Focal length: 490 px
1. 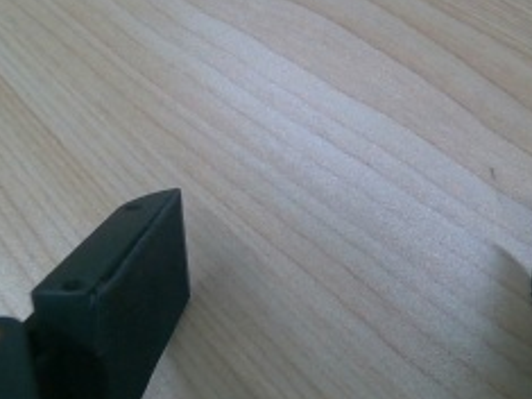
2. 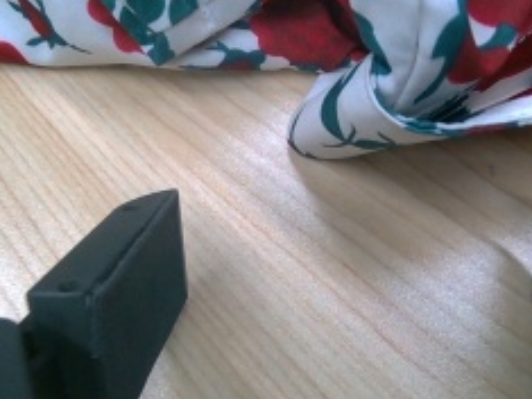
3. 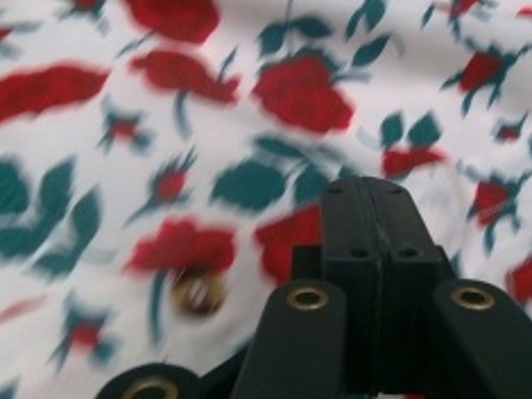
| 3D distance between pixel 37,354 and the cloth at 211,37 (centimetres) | 10.8 |
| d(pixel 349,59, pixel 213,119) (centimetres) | 5.5 |
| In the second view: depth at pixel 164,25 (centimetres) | 11.9 |
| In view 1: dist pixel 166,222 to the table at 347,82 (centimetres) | 6.8 |
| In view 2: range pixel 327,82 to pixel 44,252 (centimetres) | 7.3 |
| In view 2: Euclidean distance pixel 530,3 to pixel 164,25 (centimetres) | 8.1 |
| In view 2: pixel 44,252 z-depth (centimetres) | 11.3 |
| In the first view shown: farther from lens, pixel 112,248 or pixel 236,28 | pixel 236,28 |
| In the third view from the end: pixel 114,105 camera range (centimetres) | 13.0 |
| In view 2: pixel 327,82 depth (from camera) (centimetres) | 11.2 |
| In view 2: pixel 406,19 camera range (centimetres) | 8.5 |
